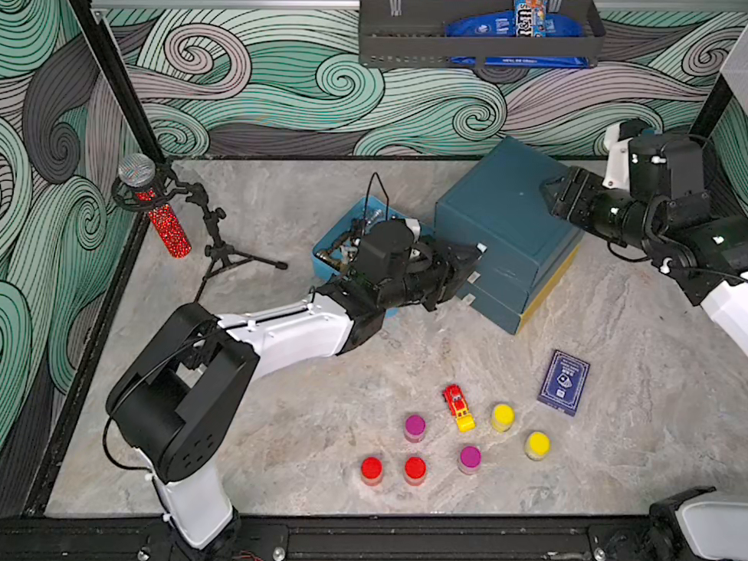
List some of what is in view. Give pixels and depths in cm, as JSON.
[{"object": "black base rail", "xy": [247, 552], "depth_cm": 73.7}, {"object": "blue playing card box", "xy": [564, 379], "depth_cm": 89.1}, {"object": "blue snack packet", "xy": [490, 22], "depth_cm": 94.1}]
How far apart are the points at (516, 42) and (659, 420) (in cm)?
64.0
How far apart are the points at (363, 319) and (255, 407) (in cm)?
33.4
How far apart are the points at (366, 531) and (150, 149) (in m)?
0.89
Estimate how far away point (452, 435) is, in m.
0.86
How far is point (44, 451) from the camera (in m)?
0.89
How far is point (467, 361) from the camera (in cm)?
93.5
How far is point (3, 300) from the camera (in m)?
0.80
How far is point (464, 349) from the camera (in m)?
0.95
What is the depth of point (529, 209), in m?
0.86
